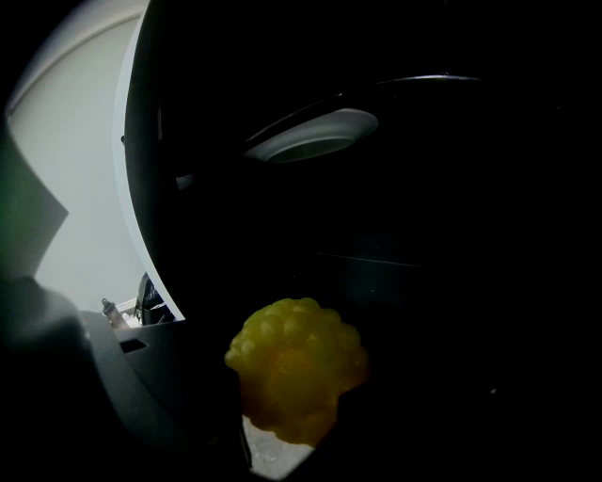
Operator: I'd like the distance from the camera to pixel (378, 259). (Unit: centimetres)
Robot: roughly 29.1 cm
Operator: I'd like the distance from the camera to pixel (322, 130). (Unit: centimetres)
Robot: roughly 12.5 cm
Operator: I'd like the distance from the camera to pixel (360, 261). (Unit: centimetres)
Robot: roughly 31.7 cm
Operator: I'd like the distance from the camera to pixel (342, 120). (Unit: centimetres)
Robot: roughly 11.3 cm
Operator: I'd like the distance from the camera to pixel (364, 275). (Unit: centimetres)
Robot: roughly 31.5 cm
